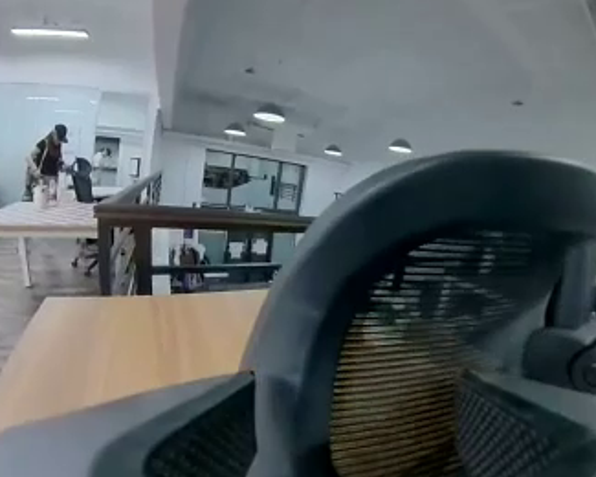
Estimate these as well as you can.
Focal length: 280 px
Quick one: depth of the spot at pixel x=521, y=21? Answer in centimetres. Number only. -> 209.4
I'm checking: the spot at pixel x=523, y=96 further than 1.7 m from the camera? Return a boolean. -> true
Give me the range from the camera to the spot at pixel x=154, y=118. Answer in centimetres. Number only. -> 484.8
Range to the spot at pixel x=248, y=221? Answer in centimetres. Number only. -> 129.4
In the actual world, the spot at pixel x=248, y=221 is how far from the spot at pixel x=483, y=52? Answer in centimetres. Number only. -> 421.7
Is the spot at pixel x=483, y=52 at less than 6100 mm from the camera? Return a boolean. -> true
